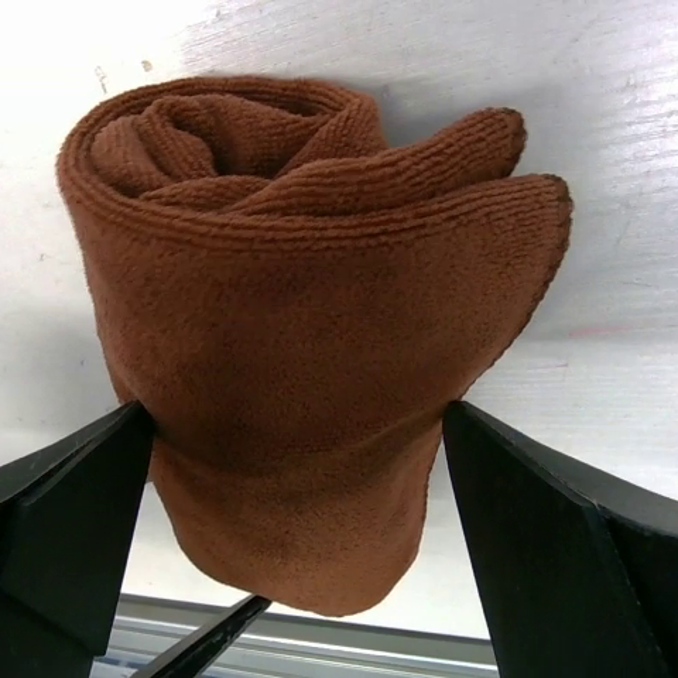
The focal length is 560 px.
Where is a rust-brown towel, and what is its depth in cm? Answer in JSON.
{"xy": [308, 283], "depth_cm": 10.1}
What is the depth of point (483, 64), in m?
0.125
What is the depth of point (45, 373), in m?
0.236
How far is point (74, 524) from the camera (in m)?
0.098
